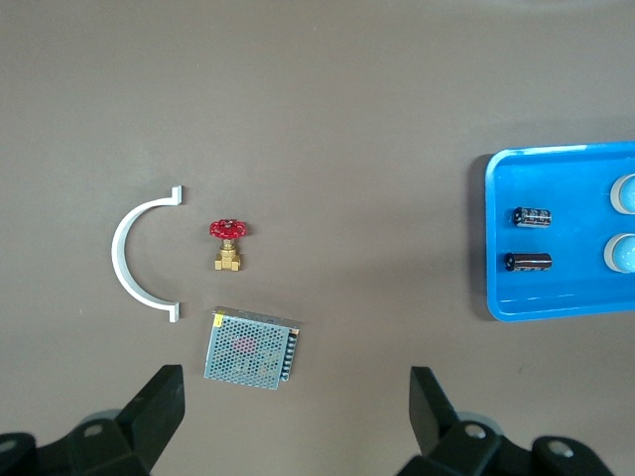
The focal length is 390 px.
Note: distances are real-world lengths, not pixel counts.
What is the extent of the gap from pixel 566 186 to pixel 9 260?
2.801 ft

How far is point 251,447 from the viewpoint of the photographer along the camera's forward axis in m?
0.618

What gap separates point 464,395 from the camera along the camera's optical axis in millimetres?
634

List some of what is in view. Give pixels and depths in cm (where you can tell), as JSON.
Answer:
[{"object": "tray", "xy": [494, 238], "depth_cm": 57.2}, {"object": "bells", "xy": [626, 193]}, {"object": "capacitors", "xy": [528, 261], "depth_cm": 58.3}]

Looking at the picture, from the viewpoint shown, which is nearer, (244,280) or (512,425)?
(244,280)

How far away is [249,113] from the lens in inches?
21.99

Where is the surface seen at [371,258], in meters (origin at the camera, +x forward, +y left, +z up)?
(0.596, -0.079, -0.025)

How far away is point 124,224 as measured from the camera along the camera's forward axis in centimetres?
54.8

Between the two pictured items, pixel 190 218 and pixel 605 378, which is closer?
pixel 190 218

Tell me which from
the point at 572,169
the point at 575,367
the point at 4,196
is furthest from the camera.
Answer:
the point at 575,367

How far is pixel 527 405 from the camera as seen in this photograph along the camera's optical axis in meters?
0.645

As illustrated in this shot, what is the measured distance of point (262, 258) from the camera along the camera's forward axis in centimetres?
58.4

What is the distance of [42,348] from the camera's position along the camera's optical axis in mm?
576

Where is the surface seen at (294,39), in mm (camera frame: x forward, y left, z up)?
(551, 38, 293)

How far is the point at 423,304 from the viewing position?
61.0 centimetres

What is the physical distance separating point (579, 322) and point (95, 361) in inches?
30.68

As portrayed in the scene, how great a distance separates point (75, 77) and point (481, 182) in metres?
0.614

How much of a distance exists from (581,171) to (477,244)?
0.203 m
